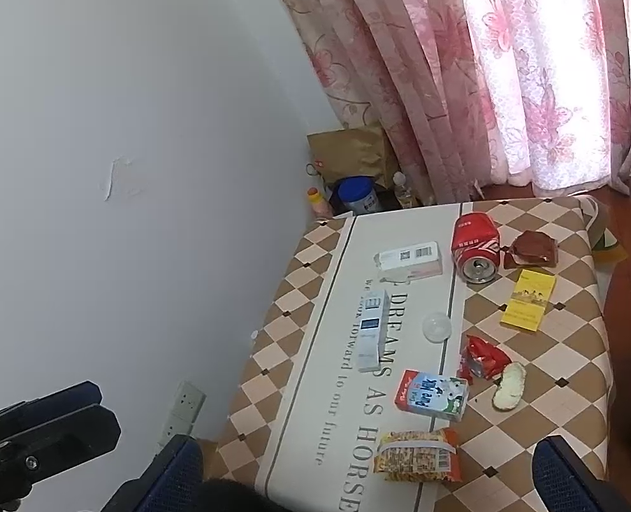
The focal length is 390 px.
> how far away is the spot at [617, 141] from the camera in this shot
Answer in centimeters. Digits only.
92.0
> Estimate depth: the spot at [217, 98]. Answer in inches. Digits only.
42.9
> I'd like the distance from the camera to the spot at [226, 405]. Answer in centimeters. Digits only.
103.8
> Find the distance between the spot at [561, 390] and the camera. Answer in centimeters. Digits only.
38.7
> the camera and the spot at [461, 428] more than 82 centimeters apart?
no
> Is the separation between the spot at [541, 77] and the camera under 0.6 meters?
no
